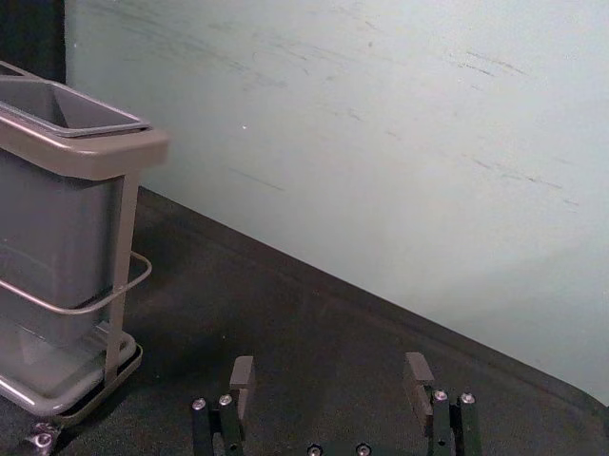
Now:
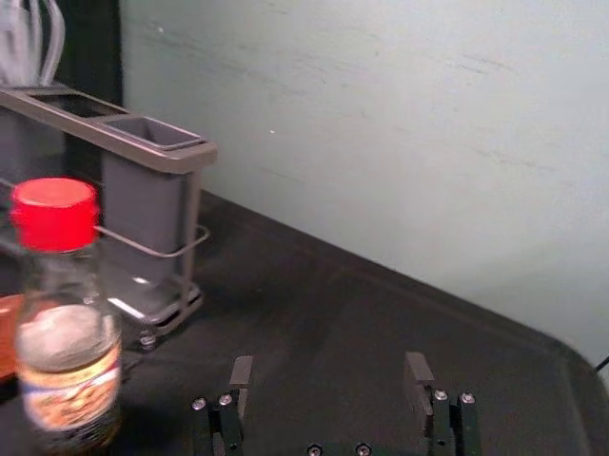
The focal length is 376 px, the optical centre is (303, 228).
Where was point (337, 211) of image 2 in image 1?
[314, 221]
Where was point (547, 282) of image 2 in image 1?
[542, 309]
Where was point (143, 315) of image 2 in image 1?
[39, 401]
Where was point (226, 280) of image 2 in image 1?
[180, 324]
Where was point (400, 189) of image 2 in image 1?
[387, 200]
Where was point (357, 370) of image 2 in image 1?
out of view
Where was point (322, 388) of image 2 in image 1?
out of view
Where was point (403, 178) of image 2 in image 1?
[392, 188]
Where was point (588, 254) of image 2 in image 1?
[588, 280]
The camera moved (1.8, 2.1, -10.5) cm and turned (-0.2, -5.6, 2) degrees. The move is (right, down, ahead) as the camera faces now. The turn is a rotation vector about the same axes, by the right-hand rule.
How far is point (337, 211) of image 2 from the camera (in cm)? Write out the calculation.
Match in image 1: (314, 221)
Lens distortion: small
Corrected for the turn = (314, 221) rotated by (0.2, 5.6, -2) degrees = (351, 219)
Parallax in x = 351 - 337 = 14 px
Pixels from centre = 351 - 303 = 48 px
Depth = (focal length * move right - pixels from centre * move ahead) / parallax = (376 * 1.8 - 48 * (-10.5)) / 14 = (676.8 - (-504)) / 14 = 1180.8 / 14 = 84.3 cm
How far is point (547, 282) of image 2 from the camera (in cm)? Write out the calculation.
Match in image 1: (542, 309)
Lens distortion: small
Corrected for the turn = (542, 309) rotated by (0.2, 5.6, -2) degrees = (600, 304)
Parallax in x = 600 - 547 = 53 px
Pixels from centre = 600 - 303 = 297 px
Depth = (focal length * move right - pixels from centre * move ahead) / parallax = (376 * 1.8 - 297 * (-10.5)) / 53 = (676.8 - (-3118.5)) / 53 = 3795.3 / 53 = 71.6 cm
